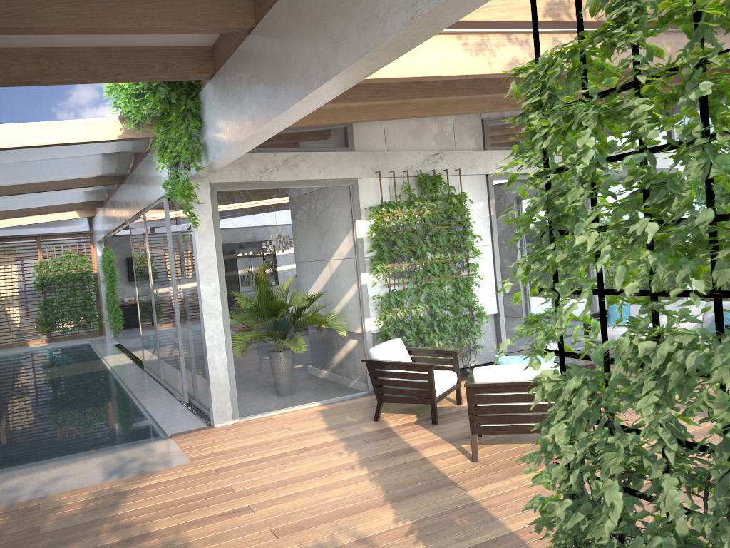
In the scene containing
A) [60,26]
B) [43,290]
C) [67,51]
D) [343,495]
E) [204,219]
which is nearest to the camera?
[60,26]

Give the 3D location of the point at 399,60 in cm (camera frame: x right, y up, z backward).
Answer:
(29, 182, -539)

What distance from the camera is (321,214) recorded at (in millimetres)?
7535

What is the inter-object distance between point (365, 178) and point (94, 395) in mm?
5592

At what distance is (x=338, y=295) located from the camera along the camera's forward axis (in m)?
7.63

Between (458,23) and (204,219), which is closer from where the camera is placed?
(458,23)

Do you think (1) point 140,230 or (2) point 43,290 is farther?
(2) point 43,290

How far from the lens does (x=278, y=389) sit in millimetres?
7265

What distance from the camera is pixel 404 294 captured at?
310 inches

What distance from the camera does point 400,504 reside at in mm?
4356

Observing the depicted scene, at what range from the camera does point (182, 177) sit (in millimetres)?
6441

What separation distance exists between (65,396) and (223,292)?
4.73 metres

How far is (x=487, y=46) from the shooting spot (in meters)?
5.82

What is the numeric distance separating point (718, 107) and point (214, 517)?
400 centimetres

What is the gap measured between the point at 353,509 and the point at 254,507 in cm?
74

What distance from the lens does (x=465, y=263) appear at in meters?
8.32

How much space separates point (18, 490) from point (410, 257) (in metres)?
4.80

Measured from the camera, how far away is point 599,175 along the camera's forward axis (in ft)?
6.54

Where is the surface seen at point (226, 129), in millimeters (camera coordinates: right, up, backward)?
(-1172, 1220, -5344)

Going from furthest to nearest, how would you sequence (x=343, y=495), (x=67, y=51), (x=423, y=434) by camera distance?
(x=423, y=434) > (x=67, y=51) > (x=343, y=495)

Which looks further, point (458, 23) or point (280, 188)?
point (280, 188)

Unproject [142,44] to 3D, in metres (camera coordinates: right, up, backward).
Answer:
(-1.85, 1.90, -5.25)

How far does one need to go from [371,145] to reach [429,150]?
85 cm
